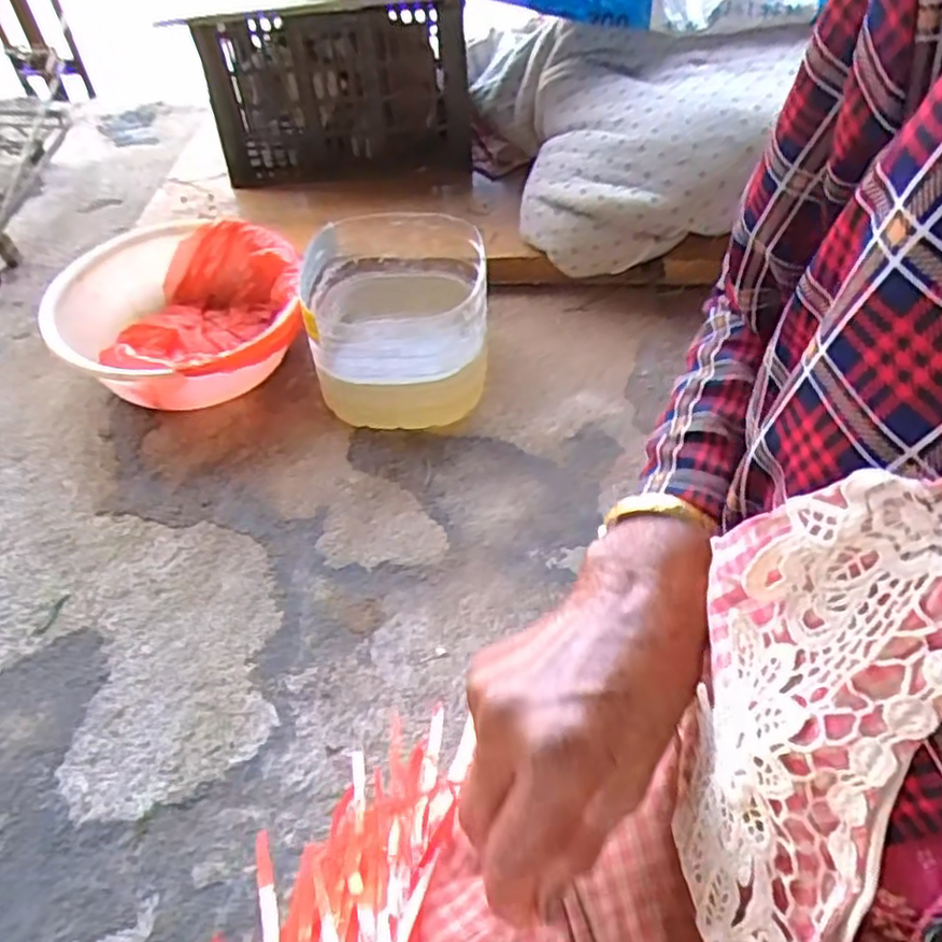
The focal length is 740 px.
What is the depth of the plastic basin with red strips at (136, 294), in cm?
112.6
